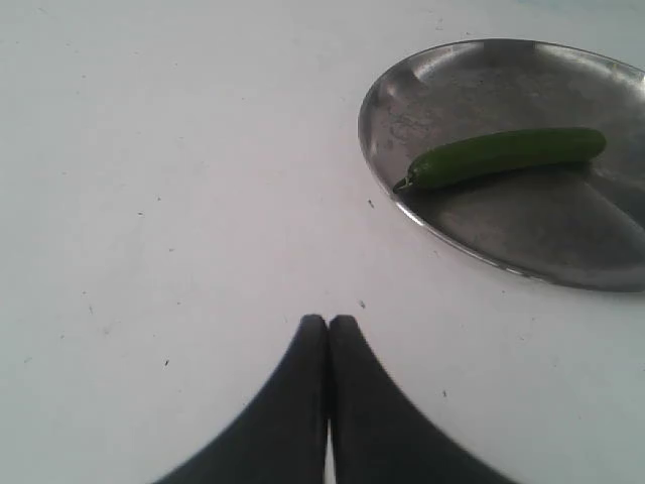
is the green chilli pepper over 4 cm wide
(yes/no) Answer: no
For the steel plate and the green chilli pepper, which is farther from the camera? Answer: steel plate
